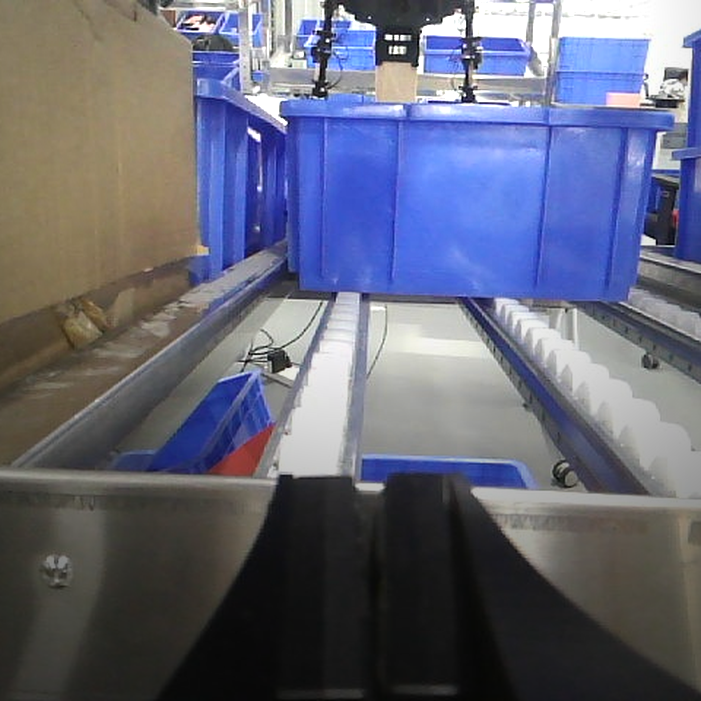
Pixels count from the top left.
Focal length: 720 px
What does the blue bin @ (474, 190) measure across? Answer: roughly 17.5 cm
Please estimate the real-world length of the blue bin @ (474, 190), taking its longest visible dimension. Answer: roughly 32.8 cm
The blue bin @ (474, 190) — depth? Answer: roughly 65.9 cm
